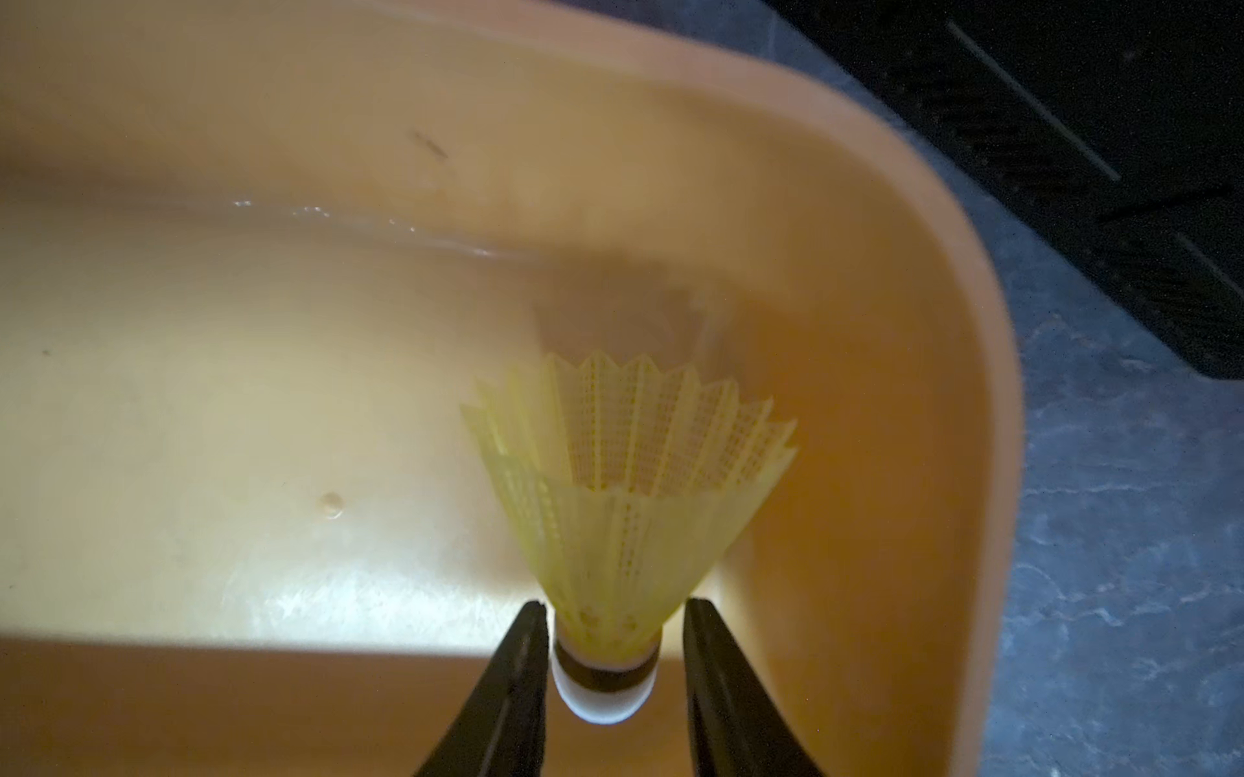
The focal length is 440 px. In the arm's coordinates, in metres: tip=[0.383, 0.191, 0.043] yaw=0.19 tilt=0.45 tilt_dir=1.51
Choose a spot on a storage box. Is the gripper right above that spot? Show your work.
Storage box: pixel (977, 336)
Spot straight below the gripper: (616, 629)
Error right in the image ≈ 0.048 m
Error up in the image ≈ 0.057 m
Image right, in the arm's axes = (cos(yaw), sin(yaw)) = (cos(0.19), sin(0.19)) = (0.982, 0.189)
Image up, in the arm's axes = (-sin(yaw), cos(yaw)) = (-0.189, 0.982)
Move = error right × image right + error up × image up = 0.048 × (0.982, 0.189) + 0.057 × (-0.189, 0.982) = (0.036, 0.065) m
Target = tip + move = (0.383, 0.191) + (0.036, 0.065) = (0.419, 0.256) m
Length of the move = √(0.036² + 0.065²) = 0.074 m
Lined up (within 0.02 m)? 0.074 ≥ 0.02, so no
